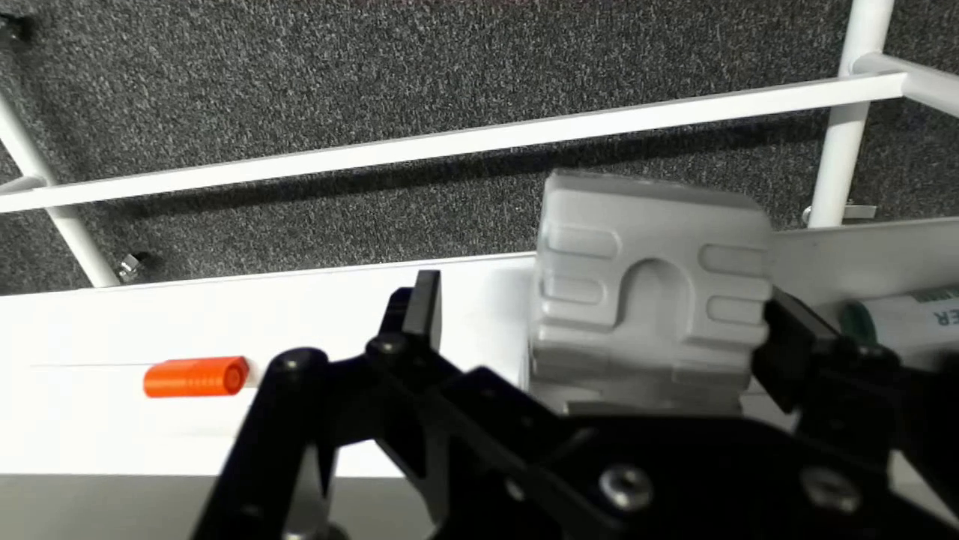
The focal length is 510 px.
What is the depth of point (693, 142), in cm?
80.2
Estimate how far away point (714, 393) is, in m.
0.141
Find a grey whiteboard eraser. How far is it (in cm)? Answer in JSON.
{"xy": [652, 240], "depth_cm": 13.9}
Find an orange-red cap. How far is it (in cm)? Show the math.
Pixel: (197, 376)
Edges: (143, 380), (248, 375)
Size in pixels = √((248 − 143)² + (380 − 375)²) = 105 px
Real size ≈ 4.6 cm
Depth = focal length × real size / size in pixels = 510 × 4.6 / 105 = 22.3 cm
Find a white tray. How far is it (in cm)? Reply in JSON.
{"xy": [359, 315], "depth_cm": 22.2}
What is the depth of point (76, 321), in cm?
24.4
